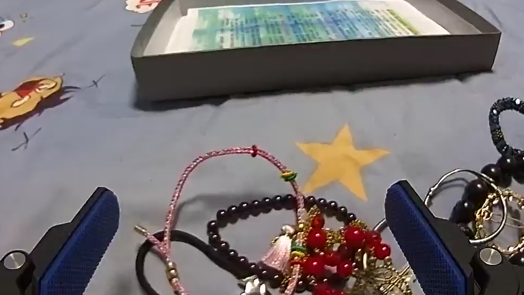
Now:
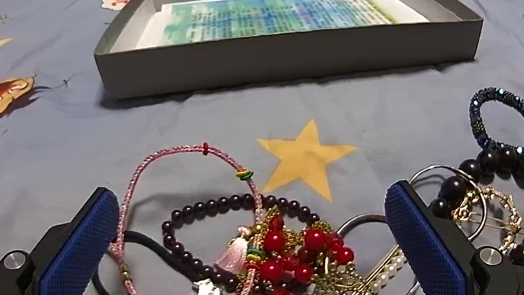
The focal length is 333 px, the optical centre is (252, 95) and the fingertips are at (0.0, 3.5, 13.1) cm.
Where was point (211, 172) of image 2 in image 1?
[254, 174]
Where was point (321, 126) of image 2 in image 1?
[354, 131]
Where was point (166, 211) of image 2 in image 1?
[211, 210]
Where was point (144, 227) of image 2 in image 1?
[189, 226]
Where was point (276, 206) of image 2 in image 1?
[315, 206]
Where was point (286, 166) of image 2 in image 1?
[324, 168]
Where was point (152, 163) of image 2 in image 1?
[200, 164]
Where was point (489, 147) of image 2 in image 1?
[508, 153]
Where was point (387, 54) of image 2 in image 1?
[412, 64]
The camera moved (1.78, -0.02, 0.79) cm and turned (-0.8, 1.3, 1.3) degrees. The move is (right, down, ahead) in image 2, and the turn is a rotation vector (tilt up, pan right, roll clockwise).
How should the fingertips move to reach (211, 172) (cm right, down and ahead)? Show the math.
Match in image 1: (254, 174)
Lens distortion: small
Corrected for the turn = (254, 174) rotated by (0.8, -1.3, -1.3) degrees = (248, 169)
Parallax in x = 248 − 211 = 37 px
Pixels from centre = 248 − 252 = -4 px
Depth = (focal length × move right − pixels from centre × move ahead) / parallax = (333 × 1.78 − (-4) × 0.79) / 37 = (592.74 − (-3.16)) / 37 = 595.9 / 37 = 16.1 cm
Right of the camera = (x − centre x) × depth / focal length = (211 − 252) × 16.1 / 333 = -2.0 cm
Down from the camera = (y − centre y) × depth / focal length = (172 − 95) × 16.1 / 333 = 3.7 cm
From the fingertips = (right, down, depth) − fingertips = (-2.0, 3.7, 16.1) − (0.0, 3.5, 13.1) = (-2.0, 0.2, 3.0) cm
Between the fingers? no
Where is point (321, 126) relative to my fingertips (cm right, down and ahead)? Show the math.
Match in image 1: (354, 131)
Lens distortion: too large to triangulate
Depth ≈ 18.4 cm
Right of the camera = (x − centre x) × depth / focal length = (321 − 252) × 18.4 / 333 = 3.8 cm
Down from the camera = (y − centre y) × depth / focal length = (126 − 95) × 18.4 / 333 = 1.7 cm
From the fingertips = (right, down, depth) − fingertips = (3.8, 1.7, 18.4) − (0.0, 3.5, 13.1) = (3.8, -1.8, 5.3) cm
Between the fingers? no
